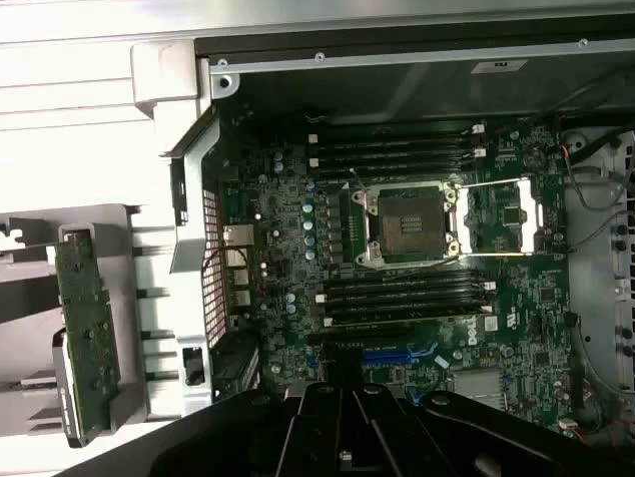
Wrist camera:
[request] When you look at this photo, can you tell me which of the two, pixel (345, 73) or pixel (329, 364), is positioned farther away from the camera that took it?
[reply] Pixel (329, 364).
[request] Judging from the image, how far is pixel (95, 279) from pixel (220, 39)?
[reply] 231mm.
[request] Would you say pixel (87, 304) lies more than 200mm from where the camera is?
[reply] Yes.
